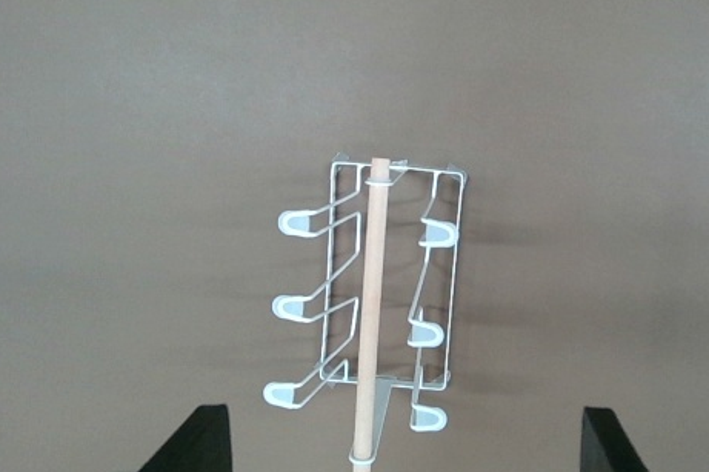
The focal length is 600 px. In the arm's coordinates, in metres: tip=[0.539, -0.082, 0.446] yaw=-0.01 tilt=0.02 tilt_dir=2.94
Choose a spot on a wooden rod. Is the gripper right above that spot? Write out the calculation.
Wooden rod: at (382, 165)
Spot straight below the gripper: (440, 240)
Offset right in the picture ≈ -0.037 m
Offset up in the picture ≈ 0.078 m
Picture right, in the arm's axes = (cos(yaw), sin(yaw)) = (cos(-0.01), sin(-0.01)) = (1.000, -0.010)
Picture up, in the arm's axes = (-sin(yaw), cos(yaw)) = (0.010, 1.000)
Move = offset right × picture right + offset up × picture up = -0.037 × (1.000, -0.010) + 0.078 × (0.010, 1.000) = (-0.036, 0.078) m
New position = tip + move = (0.539, -0.082) + (-0.036, 0.078) = (0.503, -0.004) m
Length of the move = √((-0.036)² + 0.078²) = 0.086 m
Lined up (within 0.02 m)? 0.086 ≥ 0.02, so no
